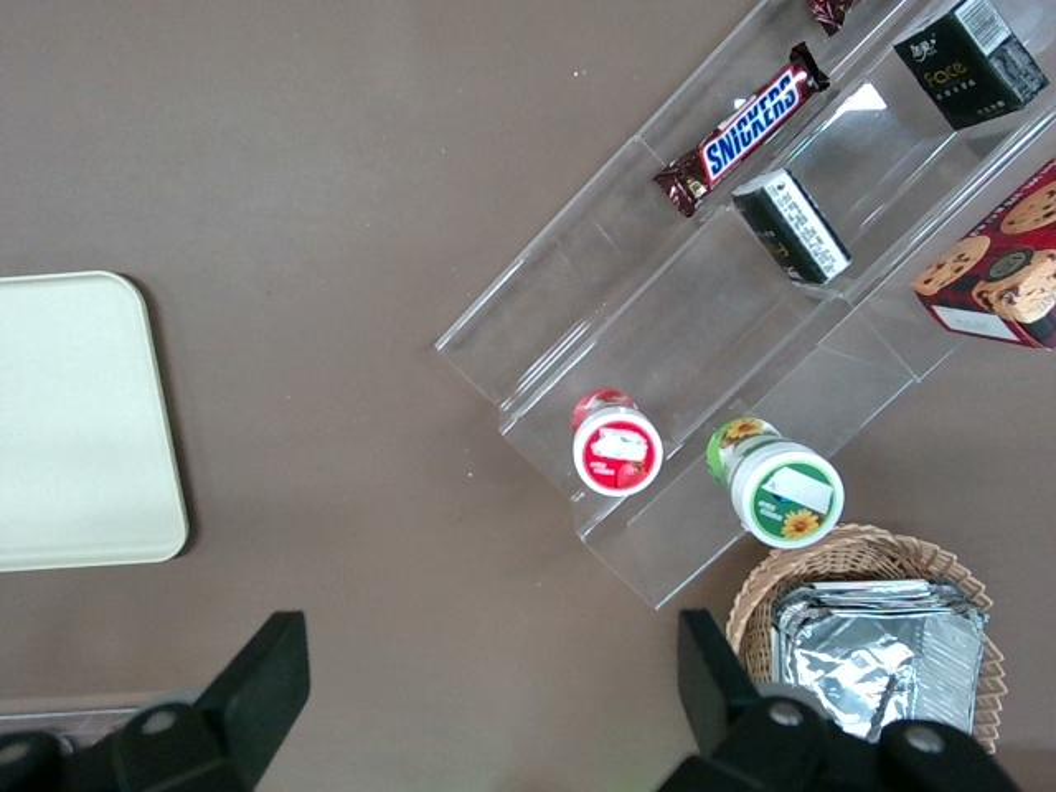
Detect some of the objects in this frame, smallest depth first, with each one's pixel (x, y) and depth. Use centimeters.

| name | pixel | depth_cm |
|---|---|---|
| red cookie box | [999, 281] | 32.1 |
| white tub with green label | [786, 494] | 32.9 |
| small black box | [964, 55] | 37.2 |
| chocolate bar | [776, 207] | 38.9 |
| white tub with red label | [616, 451] | 39.2 |
| clear acrylic display rack | [693, 319] | 46.3 |
| chocolate bar | [688, 179] | 48.4 |
| wicker basket | [852, 551] | 53.7 |
| silver foil package | [876, 654] | 54.8 |
| white plastic tray | [89, 476] | 58.0 |

